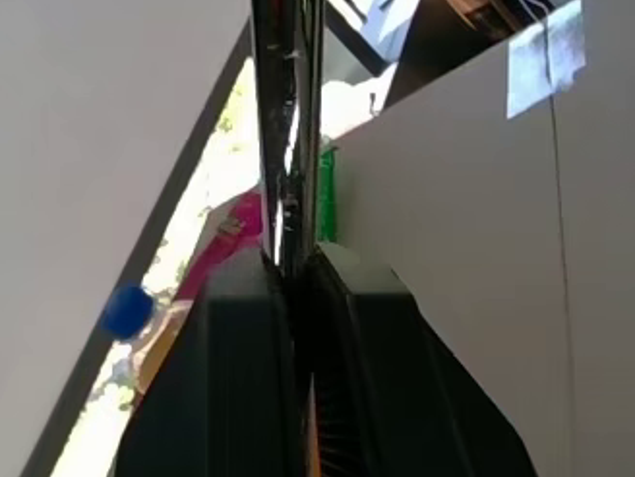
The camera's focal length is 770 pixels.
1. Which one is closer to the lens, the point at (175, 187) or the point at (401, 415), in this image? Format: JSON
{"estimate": "point at (401, 415)"}
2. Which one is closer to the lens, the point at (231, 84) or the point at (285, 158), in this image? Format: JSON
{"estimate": "point at (285, 158)"}
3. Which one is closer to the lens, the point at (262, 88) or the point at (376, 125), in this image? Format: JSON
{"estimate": "point at (262, 88)"}
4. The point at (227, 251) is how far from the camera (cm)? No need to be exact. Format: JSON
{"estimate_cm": 64}
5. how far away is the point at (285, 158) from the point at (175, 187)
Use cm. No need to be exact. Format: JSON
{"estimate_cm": 94}
